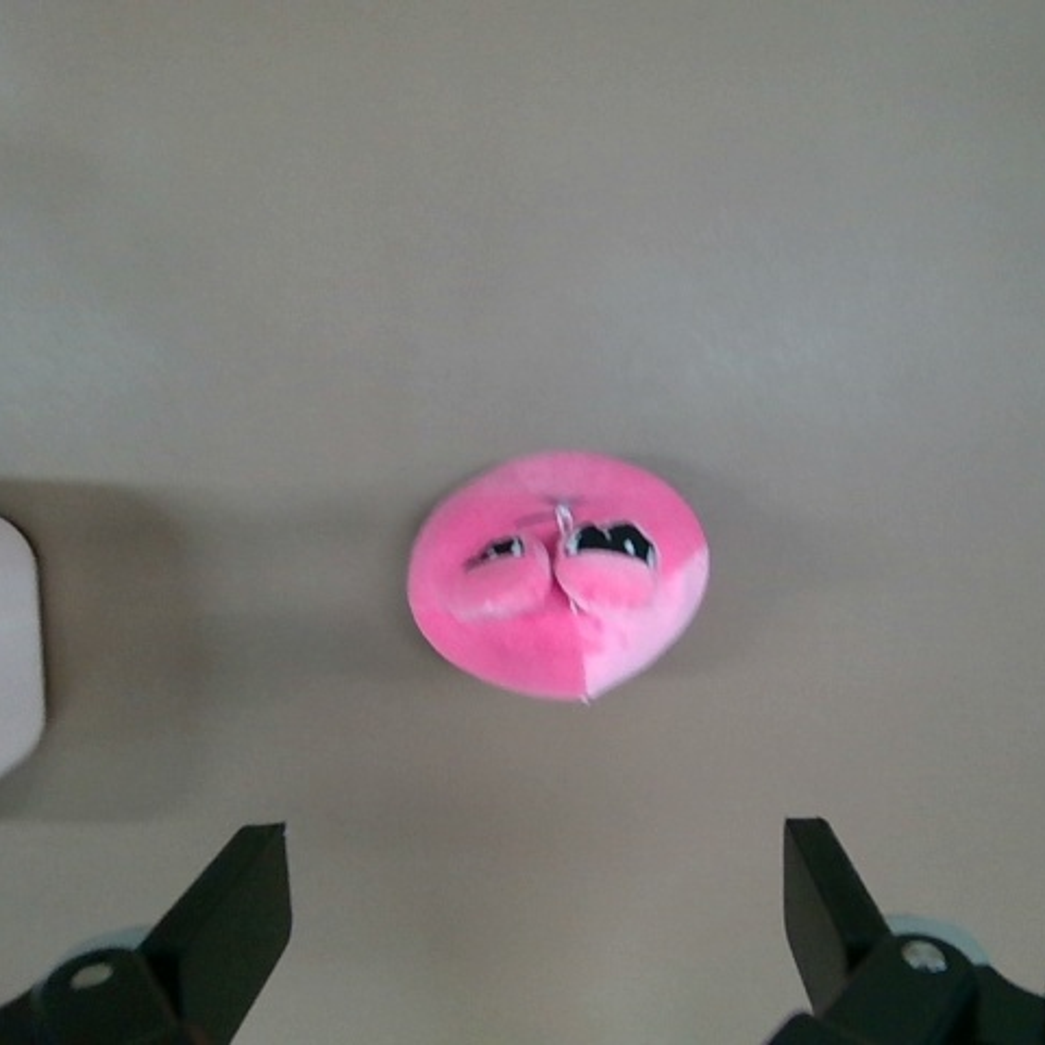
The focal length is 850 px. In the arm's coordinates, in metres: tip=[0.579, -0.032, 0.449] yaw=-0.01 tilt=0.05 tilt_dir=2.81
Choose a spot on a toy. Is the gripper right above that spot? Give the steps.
Toy: at (560, 567)
Where the gripper would land: (591, 590)
Error right in the image: about -0.016 m
Error up in the image: about 0.012 m
Image right, in the arm's axes = (cos(yaw), sin(yaw)) = (cos(-0.01), sin(-0.01)) = (1.000, -0.010)
Image up, in the arm's axes = (-sin(yaw), cos(yaw)) = (0.010, 1.000)
Move = error right * image right + error up * image up = -0.016 * (1.000, -0.010) + 0.012 * (0.010, 1.000) = (-0.016, 0.012) m
Goal = tip + move = (0.579, -0.032) + (-0.016, 0.012) = (0.563, -0.020) m
Distance to move = sqrt((-0.016)^2 + 0.012^2) = 0.02000 m
Lined up (within 0.02 m)? 0.02000 >= 0.02, so no
